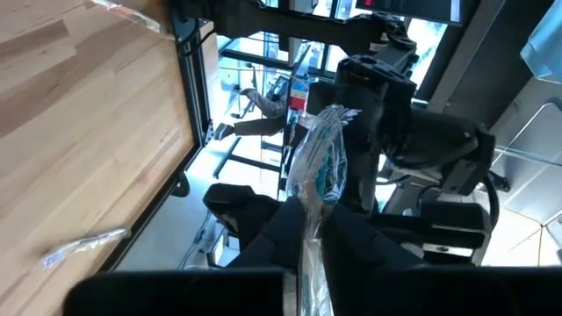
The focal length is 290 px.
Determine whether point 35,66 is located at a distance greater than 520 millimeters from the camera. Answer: no
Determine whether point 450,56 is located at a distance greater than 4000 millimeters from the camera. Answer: no
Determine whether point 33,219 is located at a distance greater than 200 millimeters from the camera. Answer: yes
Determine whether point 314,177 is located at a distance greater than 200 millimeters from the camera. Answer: no
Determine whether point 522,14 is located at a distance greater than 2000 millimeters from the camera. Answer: yes
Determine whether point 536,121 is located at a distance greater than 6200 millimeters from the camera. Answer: no
